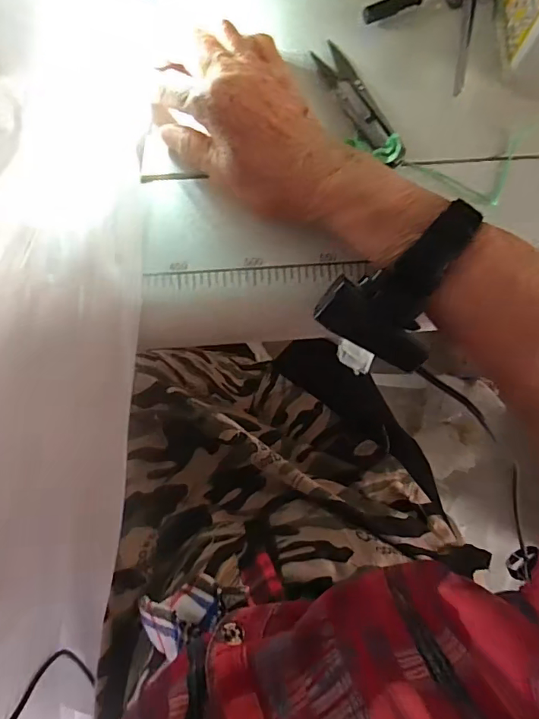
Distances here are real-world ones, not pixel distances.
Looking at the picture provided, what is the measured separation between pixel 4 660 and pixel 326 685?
0.789ft

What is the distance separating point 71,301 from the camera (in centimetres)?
30.7

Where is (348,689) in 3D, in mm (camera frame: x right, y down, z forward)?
(40, 168, 222)

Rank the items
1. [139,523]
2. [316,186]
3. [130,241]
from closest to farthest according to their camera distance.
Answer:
1. [316,186]
2. [130,241]
3. [139,523]

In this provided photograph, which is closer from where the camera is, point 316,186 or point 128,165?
point 316,186

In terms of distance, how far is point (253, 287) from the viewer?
326mm

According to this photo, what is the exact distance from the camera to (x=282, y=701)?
23.2cm

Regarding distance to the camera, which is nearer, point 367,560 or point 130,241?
point 130,241

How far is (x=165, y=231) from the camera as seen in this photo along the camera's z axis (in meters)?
0.328

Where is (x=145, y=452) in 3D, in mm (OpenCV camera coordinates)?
(-130, 99, 492)

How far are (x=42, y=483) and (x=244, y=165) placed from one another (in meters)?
0.241

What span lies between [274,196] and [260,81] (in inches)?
2.55

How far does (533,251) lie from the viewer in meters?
0.268

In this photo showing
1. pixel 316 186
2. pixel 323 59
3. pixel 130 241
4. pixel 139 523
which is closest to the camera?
pixel 316 186

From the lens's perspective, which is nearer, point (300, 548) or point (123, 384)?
point (123, 384)

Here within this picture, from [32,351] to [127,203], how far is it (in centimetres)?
11.5

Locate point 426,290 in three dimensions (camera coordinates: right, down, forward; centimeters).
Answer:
(8.8, -3.7, 27.2)

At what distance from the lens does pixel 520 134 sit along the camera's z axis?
1.114 ft

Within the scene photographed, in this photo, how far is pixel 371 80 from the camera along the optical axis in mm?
356

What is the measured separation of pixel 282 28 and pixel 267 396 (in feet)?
1.212

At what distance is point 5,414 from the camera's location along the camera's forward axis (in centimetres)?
28.9

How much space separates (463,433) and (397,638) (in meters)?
0.737

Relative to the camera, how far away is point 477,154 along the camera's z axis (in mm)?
339
